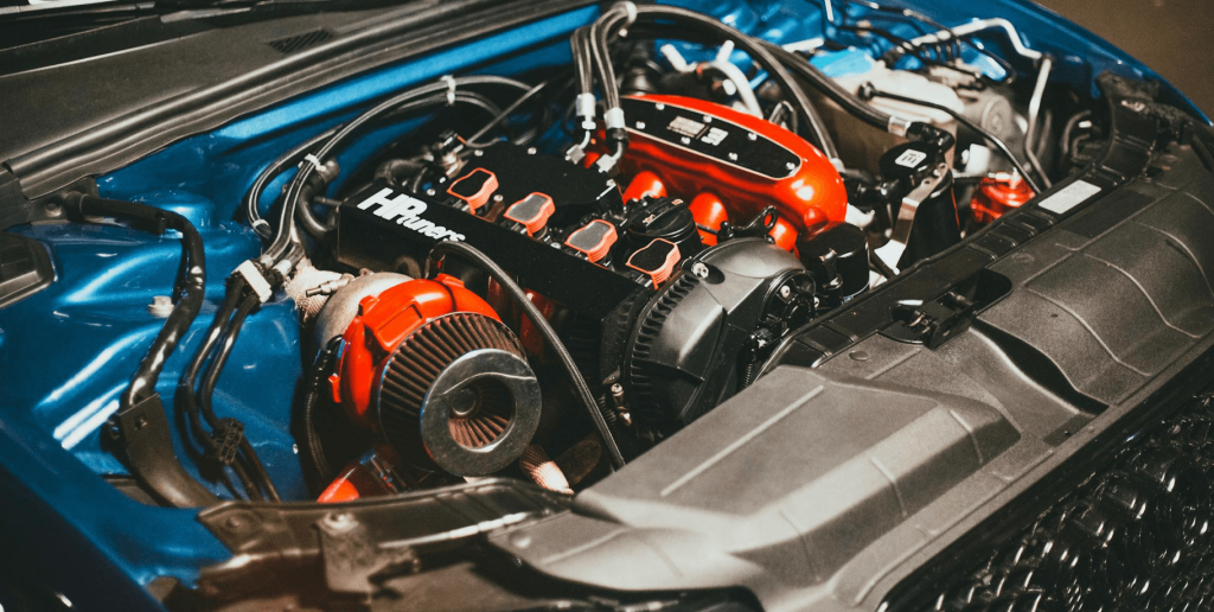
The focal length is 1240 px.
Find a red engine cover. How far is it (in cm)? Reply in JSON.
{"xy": [730, 164], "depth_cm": 154.2}
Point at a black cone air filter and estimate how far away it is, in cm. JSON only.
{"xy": [459, 396], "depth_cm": 124.5}
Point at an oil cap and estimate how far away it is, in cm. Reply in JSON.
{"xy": [663, 224], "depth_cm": 142.0}
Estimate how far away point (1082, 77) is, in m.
1.845
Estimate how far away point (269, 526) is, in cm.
102.3
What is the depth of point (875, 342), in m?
1.273
